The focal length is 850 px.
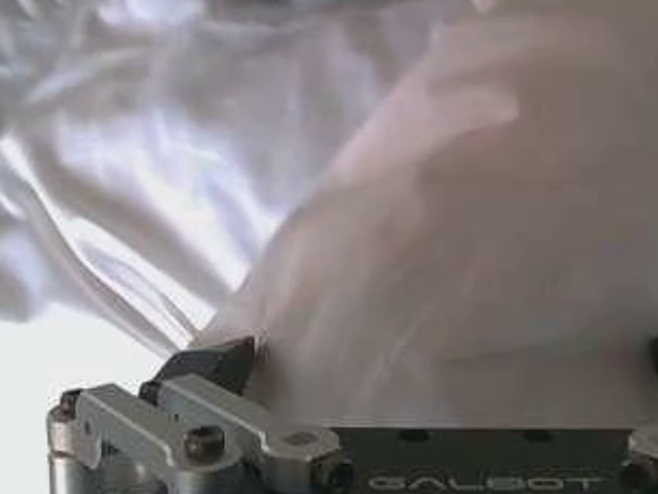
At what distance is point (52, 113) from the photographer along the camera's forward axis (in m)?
0.622

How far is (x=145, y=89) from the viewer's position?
56.9 centimetres

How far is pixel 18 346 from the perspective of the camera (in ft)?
1.813

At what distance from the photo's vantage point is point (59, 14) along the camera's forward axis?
2.352ft

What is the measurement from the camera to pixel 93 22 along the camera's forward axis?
67.6 centimetres

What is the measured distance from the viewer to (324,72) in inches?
19.78

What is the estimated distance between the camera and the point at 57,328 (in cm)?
53.4

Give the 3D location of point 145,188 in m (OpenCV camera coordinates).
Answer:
(-0.111, -0.037, 0.531)

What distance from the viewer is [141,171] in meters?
0.538

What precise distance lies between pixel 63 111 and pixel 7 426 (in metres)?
0.215

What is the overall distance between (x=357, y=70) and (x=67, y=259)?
0.216 metres

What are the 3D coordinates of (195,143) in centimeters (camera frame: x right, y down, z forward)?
(-8.1, -6.4, 52.3)

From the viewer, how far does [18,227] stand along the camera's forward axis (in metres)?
0.583

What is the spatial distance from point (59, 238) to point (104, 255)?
0.047m

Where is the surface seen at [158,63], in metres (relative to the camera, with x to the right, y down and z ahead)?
(-0.115, -0.125, 0.579)

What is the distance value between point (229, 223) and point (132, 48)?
0.198 m
